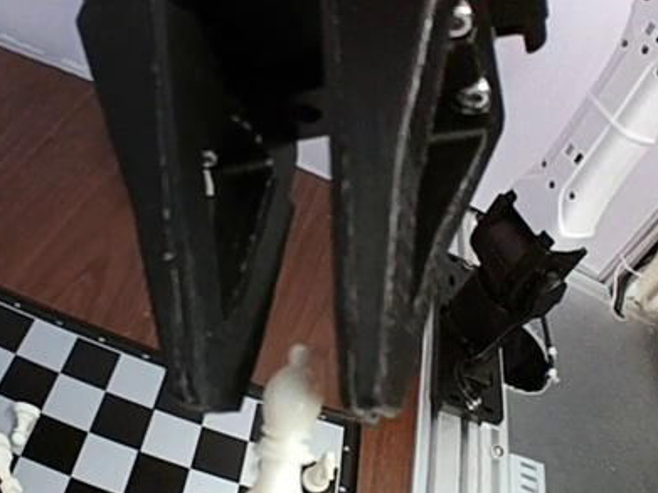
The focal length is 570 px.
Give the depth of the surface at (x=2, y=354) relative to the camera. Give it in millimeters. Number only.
311
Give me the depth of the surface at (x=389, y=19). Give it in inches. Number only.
3.0
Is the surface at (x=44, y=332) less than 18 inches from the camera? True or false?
True
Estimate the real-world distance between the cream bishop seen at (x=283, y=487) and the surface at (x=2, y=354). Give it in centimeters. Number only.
30.1
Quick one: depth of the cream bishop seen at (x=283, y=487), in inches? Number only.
3.4
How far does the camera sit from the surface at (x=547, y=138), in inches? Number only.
25.0
